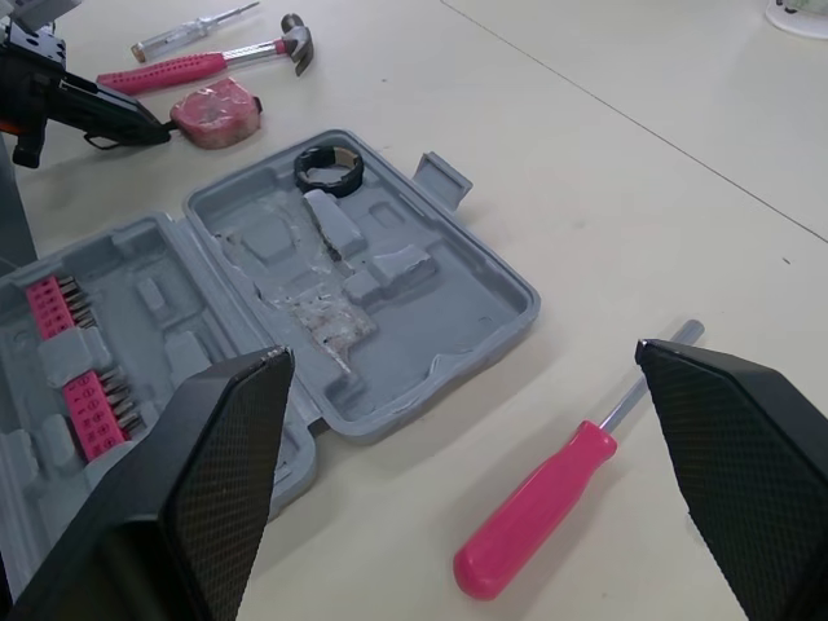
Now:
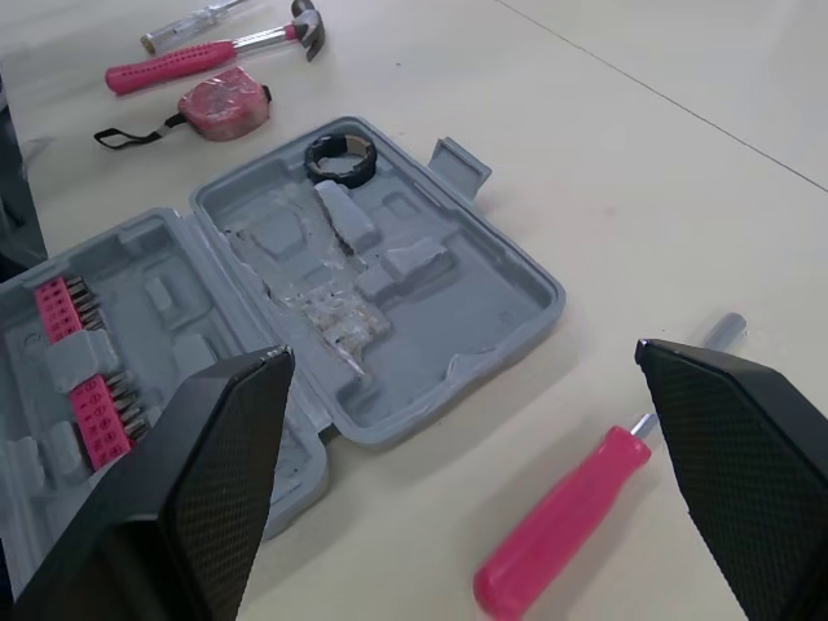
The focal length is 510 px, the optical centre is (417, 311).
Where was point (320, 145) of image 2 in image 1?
[308, 156]
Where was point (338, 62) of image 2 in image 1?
[326, 76]
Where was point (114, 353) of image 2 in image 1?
[106, 350]
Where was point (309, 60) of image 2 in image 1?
[298, 74]
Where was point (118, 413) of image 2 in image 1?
[111, 407]
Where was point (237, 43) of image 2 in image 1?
[228, 55]
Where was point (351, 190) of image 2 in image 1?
[338, 199]
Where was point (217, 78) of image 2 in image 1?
[209, 88]
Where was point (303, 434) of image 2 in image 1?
[293, 427]
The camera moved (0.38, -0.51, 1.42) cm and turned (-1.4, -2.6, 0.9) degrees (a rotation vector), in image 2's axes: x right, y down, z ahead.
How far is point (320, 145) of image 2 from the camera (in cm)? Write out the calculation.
Same point in image 1: (308, 156)
Lens distortion: small
Corrected for the turn = (308, 156) rotated by (1.4, 2.6, -0.9) degrees = (329, 145)
Shift in x = 329 - 320 = 9 px, too small to triangulate
Depth by eye ~ 31.6 cm
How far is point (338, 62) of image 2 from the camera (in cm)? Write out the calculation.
Same point in image 1: (326, 76)
Lens distortion: small
Corrected for the turn = (326, 76) rotated by (1.4, 2.6, -0.9) degrees = (345, 64)
Shift in x = 345 - 338 = 7 px, too small to triangulate
Depth by eye ~ 40.9 cm
